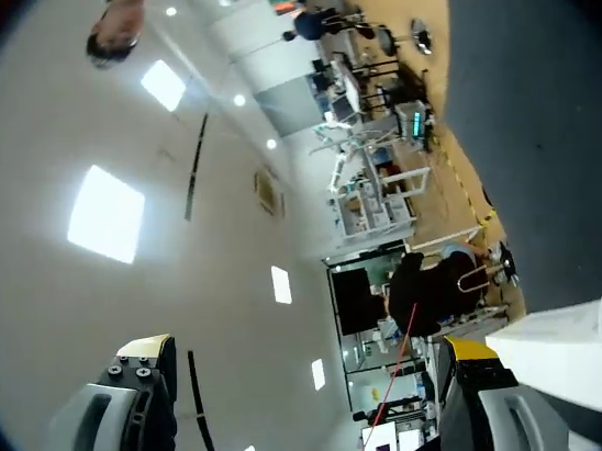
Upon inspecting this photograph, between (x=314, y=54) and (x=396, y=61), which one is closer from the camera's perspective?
(x=396, y=61)

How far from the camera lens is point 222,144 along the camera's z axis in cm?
322.6

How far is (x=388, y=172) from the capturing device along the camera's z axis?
14.579 ft

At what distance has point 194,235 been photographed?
222.9 cm

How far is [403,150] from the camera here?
358.1 cm

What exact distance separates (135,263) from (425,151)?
328.1 cm

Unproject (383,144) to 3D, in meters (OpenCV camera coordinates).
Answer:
(1.364, -1.371, 3.523)

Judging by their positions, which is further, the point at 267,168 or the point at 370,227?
the point at 267,168

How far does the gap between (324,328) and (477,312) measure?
421.7 centimetres

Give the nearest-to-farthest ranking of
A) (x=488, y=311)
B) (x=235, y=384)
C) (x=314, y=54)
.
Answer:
(x=488, y=311) → (x=235, y=384) → (x=314, y=54)

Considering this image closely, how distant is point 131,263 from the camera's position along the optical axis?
1.393 meters

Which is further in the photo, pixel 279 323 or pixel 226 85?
pixel 226 85

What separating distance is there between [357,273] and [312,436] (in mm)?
3350

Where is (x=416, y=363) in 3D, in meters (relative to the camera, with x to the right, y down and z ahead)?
(2.658, 3.140, 4.129)

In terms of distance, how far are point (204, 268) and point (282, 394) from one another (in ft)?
6.964

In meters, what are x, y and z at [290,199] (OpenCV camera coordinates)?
(-0.255, -0.645, 5.638)

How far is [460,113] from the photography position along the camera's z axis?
0.355 m

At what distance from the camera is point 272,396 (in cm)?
242.9

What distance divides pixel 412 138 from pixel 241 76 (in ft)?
13.831

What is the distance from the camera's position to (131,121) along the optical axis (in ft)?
5.263

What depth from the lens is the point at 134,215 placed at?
151.4 cm

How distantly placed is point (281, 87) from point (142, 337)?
18.621 ft

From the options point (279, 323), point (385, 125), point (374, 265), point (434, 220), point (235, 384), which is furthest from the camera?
point (374, 265)
